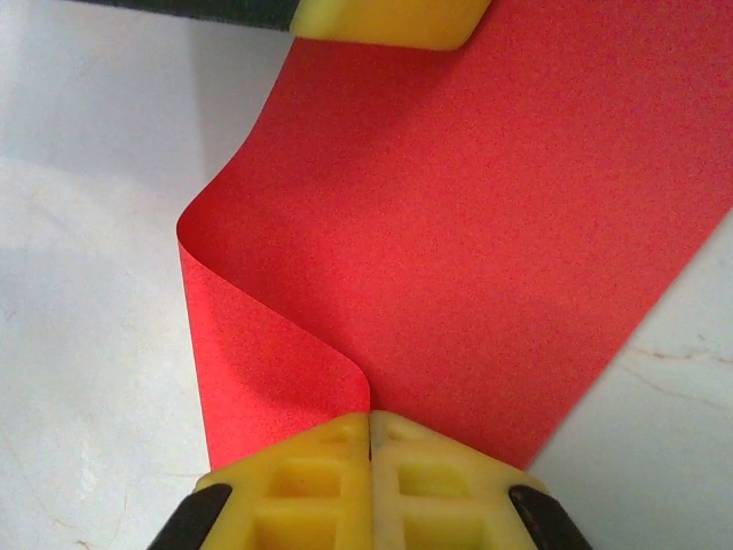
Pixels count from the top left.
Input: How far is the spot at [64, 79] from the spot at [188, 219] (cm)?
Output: Roughly 10.9 cm in a straight line.
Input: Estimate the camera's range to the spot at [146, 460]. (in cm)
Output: 14.5 cm or so.
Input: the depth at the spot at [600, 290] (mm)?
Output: I'd say 74 mm.
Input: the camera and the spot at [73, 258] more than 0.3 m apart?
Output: no
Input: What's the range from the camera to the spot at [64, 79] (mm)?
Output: It's roughly 185 mm from the lens.
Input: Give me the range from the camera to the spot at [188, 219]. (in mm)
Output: I'd estimate 134 mm.
